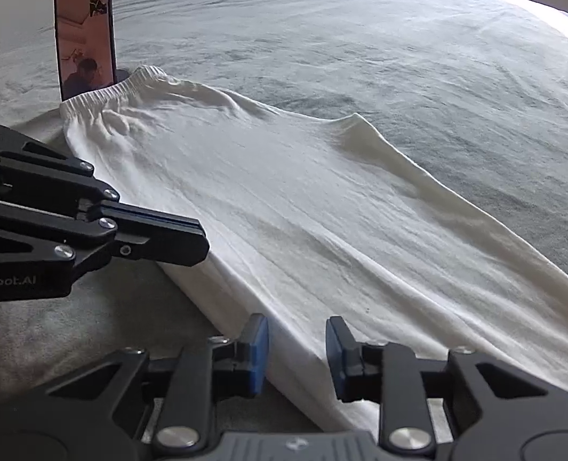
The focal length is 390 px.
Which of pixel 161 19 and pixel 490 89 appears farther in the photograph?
pixel 161 19

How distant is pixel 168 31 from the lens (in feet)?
2.066

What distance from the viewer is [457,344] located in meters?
0.169

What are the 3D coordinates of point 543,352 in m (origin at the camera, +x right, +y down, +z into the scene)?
(0.127, 0.061, 0.158)

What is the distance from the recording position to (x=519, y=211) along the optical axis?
0.784 ft

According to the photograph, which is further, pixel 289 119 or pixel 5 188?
pixel 289 119

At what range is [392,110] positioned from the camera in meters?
0.349

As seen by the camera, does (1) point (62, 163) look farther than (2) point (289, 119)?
No

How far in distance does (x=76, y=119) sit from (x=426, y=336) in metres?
0.361

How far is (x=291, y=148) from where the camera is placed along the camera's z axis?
0.296m

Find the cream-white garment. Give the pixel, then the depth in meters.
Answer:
[292,204], 0.247 meters

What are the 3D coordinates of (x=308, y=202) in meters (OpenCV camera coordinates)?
(0.015, -0.018, 0.247)

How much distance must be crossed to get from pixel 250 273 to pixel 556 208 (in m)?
0.219

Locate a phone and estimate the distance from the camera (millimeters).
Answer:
[85, 33], 391 millimeters

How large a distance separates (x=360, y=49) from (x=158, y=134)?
317mm

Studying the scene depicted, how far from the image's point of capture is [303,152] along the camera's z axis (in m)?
0.292

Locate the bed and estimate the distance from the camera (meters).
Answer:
(452, 60), 0.468 meters

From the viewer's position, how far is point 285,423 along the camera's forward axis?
14.0cm

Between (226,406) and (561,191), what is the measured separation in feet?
0.916

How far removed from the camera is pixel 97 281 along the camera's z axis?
20.7 cm
